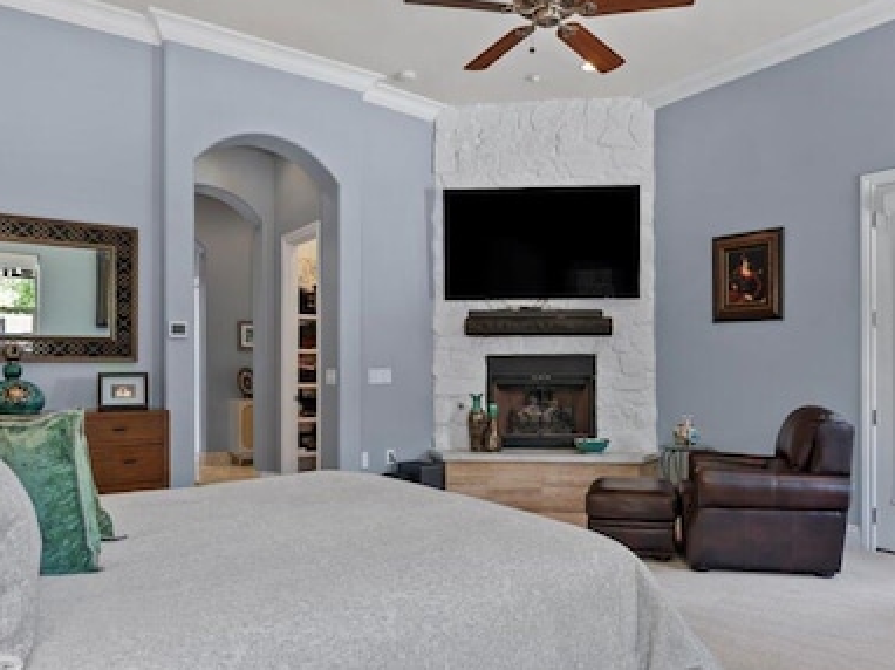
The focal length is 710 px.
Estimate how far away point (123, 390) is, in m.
4.344
